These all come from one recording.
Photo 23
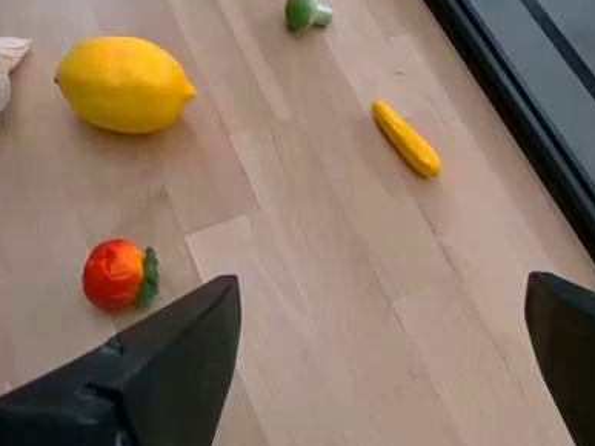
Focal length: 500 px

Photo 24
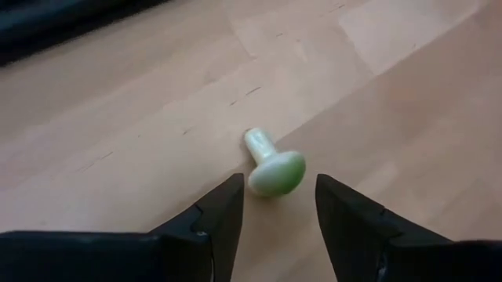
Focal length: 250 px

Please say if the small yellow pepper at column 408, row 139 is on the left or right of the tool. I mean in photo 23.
Right.
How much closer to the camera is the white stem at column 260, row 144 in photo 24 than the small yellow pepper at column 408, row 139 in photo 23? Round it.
20 cm.
